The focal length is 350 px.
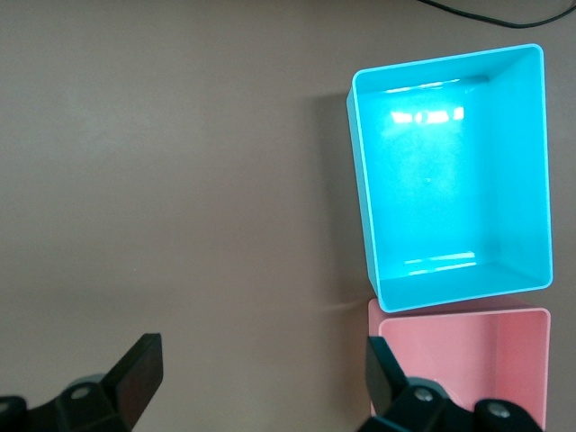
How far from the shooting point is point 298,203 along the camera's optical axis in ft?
1.80

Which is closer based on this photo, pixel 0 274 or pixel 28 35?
pixel 28 35

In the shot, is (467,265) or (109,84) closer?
(109,84)

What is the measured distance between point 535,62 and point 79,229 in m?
0.69

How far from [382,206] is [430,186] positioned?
3.19 inches

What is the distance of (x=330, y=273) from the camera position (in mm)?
562

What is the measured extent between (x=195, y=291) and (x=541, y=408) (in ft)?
1.78

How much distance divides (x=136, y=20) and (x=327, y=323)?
1.806 ft

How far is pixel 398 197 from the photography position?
21.61 inches

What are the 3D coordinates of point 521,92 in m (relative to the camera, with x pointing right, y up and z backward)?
(0.312, 0.169, -0.466)

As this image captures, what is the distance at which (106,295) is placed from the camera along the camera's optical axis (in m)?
0.56

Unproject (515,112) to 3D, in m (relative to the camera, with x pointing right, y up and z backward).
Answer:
(0.315, 0.146, -0.482)

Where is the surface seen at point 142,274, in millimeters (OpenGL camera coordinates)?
(-236, -91, -555)

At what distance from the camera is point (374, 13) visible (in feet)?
1.69

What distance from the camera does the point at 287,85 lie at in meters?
0.53

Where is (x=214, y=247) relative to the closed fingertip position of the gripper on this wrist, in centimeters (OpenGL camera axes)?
(-10.9, 1.1, -38.9)

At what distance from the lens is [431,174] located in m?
0.55

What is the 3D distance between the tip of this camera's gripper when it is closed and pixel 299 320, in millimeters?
421

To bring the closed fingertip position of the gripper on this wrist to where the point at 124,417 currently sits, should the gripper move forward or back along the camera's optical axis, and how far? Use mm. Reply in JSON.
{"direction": "back", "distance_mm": 50}

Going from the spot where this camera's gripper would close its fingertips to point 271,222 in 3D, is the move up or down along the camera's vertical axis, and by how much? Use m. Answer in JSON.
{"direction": "up", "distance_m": 0.051}

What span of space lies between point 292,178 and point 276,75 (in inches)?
6.18

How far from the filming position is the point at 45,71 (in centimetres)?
51.5

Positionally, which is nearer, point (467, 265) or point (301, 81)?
point (301, 81)

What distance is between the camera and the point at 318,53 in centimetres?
52.0

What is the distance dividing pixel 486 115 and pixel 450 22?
0.15 meters
